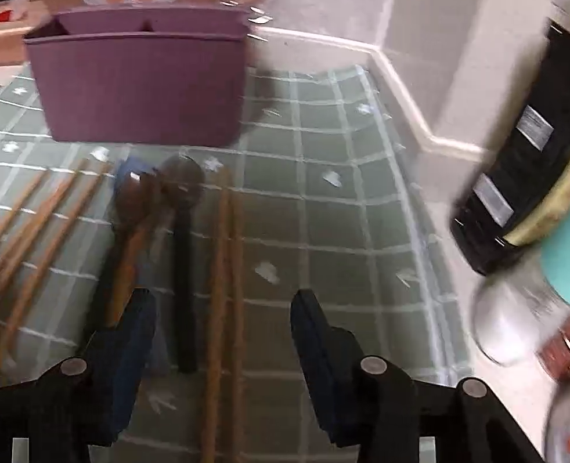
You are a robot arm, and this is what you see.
<question>Who's closer to the camera, point 111,393 or point 326,141?</question>
<answer>Comparing point 111,393 and point 326,141, the smaller distance from the camera belongs to point 111,393.</answer>
<question>need distance point 186,216 to point 326,141</question>
<answer>Point 186,216 and point 326,141 are 0.158 m apart.</answer>
<question>If you measured straight from point 447,143 to point 111,393 with a ruler, what would you get?</question>
<answer>The distance separating point 447,143 and point 111,393 is roughly 0.294 m.</answer>
<question>Is point 459,370 out past 0.4 m from the camera? True or false?</question>
<answer>False</answer>
<question>Does point 231,42 or point 447,143 sit farther from the camera?</question>
<answer>Of point 231,42 and point 447,143, the one sitting further away is point 447,143.</answer>
<question>If I'm looking through this camera, how far away is point 517,118?</question>
<answer>The distance from the camera to point 517,118 comes out to 0.201 m.</answer>
